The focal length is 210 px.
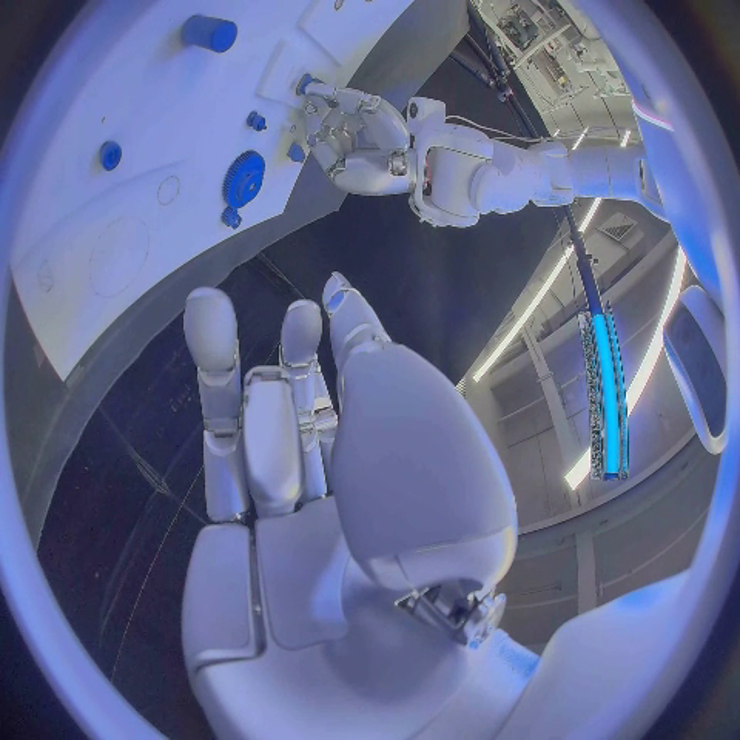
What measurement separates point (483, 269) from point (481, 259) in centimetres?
4.6

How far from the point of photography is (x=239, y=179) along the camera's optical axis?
0.550 ft

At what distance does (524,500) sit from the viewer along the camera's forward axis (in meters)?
1.847

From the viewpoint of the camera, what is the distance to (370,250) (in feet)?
3.096

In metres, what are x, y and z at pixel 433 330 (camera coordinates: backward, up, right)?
(-1.154, 0.178, 0.412)

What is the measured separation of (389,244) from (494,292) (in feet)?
2.214

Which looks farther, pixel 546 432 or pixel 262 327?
pixel 546 432

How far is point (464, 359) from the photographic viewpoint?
125.9cm

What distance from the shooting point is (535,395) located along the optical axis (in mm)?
2149

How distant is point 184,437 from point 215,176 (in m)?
0.672

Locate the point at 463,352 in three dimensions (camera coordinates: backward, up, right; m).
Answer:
(-1.230, 0.086, 0.639)

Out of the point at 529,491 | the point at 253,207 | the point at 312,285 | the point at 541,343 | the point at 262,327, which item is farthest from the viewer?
the point at 541,343

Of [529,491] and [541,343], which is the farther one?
[541,343]

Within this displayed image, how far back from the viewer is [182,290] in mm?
209

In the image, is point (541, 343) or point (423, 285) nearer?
point (423, 285)

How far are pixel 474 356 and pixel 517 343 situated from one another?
72.07 inches

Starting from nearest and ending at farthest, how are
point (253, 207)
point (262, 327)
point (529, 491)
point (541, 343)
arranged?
point (253, 207) → point (262, 327) → point (529, 491) → point (541, 343)

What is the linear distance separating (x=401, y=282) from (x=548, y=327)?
2.711 m

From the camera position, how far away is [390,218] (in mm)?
878

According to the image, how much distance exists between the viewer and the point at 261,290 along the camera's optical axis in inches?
30.20

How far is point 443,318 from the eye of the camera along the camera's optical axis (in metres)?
1.126

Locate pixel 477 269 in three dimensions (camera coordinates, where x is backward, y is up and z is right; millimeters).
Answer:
(-1003, 446, 636)

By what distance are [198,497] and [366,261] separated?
3.436ft
